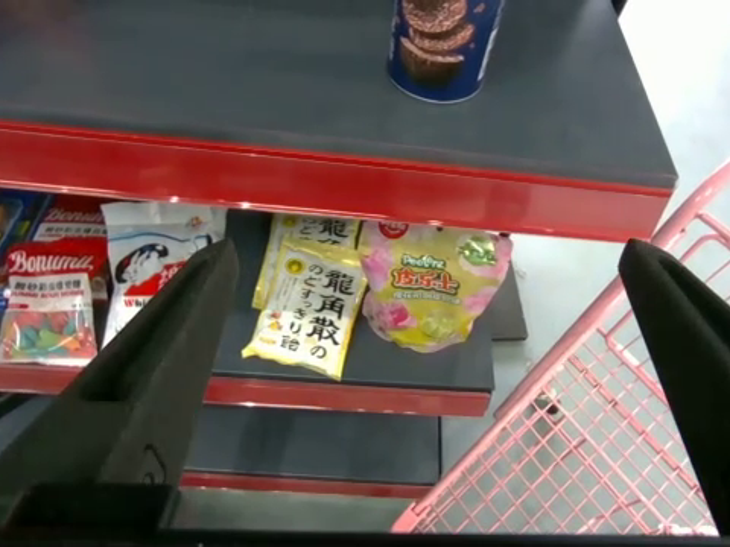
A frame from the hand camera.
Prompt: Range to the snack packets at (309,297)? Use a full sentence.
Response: In camera coordinates, the snack packets at (309,297) have a depth of 26.8 inches.

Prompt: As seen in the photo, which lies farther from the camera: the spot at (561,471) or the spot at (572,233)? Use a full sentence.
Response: Between the spot at (561,471) and the spot at (572,233), the more distant from the lens is the spot at (561,471).

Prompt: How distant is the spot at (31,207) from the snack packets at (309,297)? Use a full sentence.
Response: The distance from the snack packets at (309,297) to the spot at (31,207) is 16.7 inches.

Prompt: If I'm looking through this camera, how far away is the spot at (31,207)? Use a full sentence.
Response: The spot at (31,207) lies at roughly 28.9 inches from the camera.

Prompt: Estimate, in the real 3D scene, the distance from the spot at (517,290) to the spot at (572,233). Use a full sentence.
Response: Measured point to point, the spot at (517,290) and the spot at (572,233) are 40.7 inches apart.

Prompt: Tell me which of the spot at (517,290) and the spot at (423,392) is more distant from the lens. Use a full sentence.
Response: Seen from the camera, of the spot at (517,290) and the spot at (423,392) the further one is the spot at (517,290).

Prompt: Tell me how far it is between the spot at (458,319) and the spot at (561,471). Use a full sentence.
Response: A string stretched from the spot at (458,319) to the spot at (561,471) would measure 26.9 inches.

